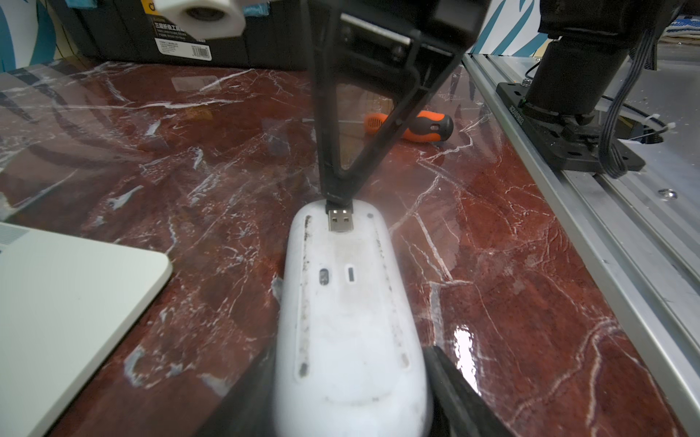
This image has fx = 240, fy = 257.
- Depth of the spot at (104, 129) from the viewer? A rough figure will do.
- ~25 centimeters
- Which is nearer to us in this shot, the spot at (178, 405) or the spot at (461, 178)?
- The spot at (178, 405)
- the depth at the spot at (406, 157)? A rough figure will do.
- ~22 centimeters
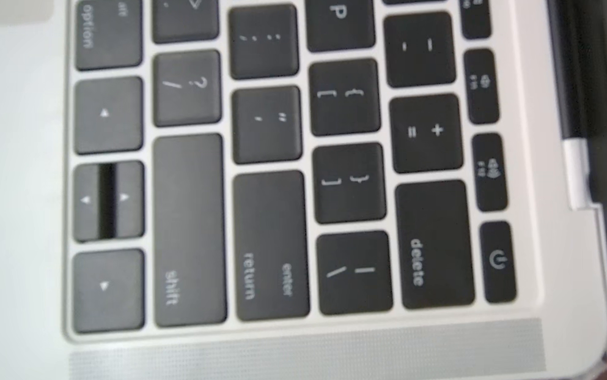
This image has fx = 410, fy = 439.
- Depth of the spot at (334, 287) from the viewer? A rough figure will do.
- ~9 centimeters
- Which is nearer to us in this shot, the spot at (512, 7) or the spot at (31, 1)?
- The spot at (512, 7)
- the depth at the spot at (584, 265)? A rough figure will do.
- ~8 centimeters
